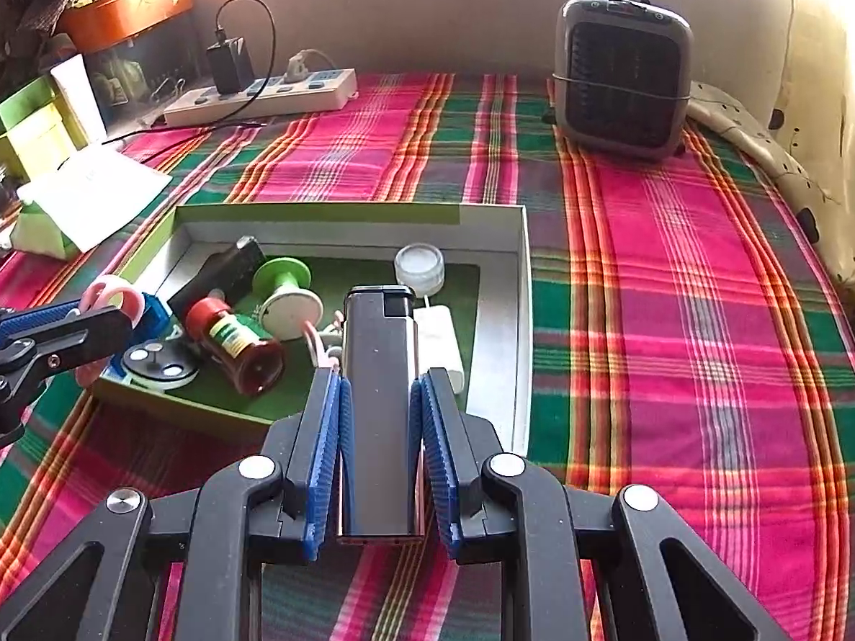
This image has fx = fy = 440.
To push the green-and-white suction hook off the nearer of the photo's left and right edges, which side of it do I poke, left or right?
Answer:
right
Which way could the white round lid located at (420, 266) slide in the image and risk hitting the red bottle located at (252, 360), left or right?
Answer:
left
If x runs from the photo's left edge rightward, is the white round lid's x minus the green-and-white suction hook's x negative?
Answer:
no
